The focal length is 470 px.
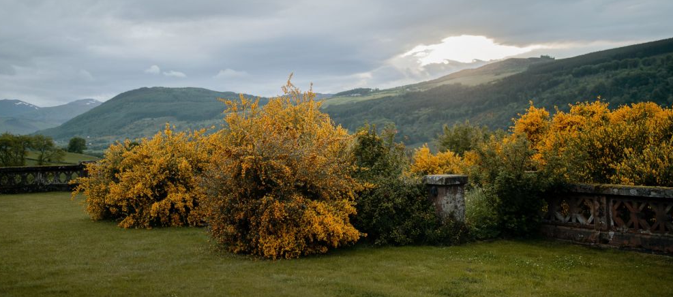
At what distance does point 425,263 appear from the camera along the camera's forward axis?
8413mm

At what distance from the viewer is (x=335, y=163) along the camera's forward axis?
9.80 m

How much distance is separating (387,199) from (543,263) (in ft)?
10.9

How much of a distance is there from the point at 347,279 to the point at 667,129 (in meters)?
10.5

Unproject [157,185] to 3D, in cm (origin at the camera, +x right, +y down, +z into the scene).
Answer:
(-517, 108, 1329)

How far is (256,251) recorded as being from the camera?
9.09m

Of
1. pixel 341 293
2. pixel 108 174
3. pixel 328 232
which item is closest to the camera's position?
pixel 341 293

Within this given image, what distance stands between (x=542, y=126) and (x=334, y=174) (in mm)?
15998

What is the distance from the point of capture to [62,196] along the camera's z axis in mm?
19808

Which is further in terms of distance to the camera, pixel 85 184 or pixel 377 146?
pixel 85 184

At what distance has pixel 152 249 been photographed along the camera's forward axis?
375 inches

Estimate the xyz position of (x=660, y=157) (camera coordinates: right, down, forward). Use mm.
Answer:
(6767, 179, 10080)

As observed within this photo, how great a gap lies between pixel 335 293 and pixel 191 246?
15.0 ft

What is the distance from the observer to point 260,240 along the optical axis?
8.85 metres

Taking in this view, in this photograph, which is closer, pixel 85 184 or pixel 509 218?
pixel 509 218

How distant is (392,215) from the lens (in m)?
10.3

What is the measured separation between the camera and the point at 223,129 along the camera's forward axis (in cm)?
1526

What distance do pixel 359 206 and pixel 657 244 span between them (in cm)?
555

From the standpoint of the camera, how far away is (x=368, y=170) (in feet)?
36.9

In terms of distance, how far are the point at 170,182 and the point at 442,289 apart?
364 inches

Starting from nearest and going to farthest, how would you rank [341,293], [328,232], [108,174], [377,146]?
[341,293] → [328,232] → [377,146] → [108,174]

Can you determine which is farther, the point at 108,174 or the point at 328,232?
the point at 108,174

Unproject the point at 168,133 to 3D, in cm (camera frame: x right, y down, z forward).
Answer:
(-522, -45, 1430)
